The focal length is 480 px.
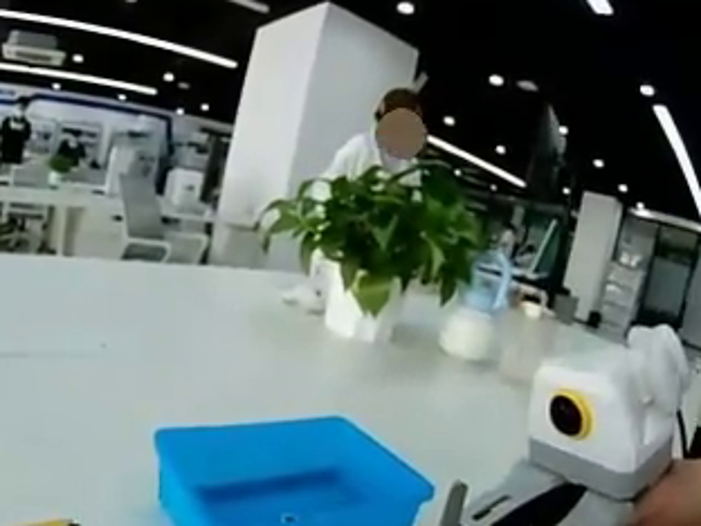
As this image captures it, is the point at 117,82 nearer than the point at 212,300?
No

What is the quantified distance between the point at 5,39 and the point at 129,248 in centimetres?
428.0

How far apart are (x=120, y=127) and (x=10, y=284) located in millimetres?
5090

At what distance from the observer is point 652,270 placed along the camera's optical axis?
16.122 ft

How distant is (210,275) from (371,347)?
50.5 cm

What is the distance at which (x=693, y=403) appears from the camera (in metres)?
0.879

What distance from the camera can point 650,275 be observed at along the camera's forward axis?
16.173 ft

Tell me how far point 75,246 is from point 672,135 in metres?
4.548

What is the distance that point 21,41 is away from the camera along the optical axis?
4.072m

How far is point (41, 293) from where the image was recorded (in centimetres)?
68.3

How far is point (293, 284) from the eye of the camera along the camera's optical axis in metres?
1.236

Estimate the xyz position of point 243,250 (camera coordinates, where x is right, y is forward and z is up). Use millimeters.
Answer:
(-774, 3394, 94)

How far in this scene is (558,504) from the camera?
21.1cm

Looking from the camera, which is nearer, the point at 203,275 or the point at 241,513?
the point at 241,513

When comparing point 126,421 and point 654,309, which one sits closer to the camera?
point 126,421

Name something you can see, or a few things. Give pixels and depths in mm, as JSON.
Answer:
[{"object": "container", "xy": [286, 500], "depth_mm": 330}]

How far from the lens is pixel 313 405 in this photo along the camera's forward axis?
532mm

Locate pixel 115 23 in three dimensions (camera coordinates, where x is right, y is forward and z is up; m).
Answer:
(-2.379, 4.083, 2.585)
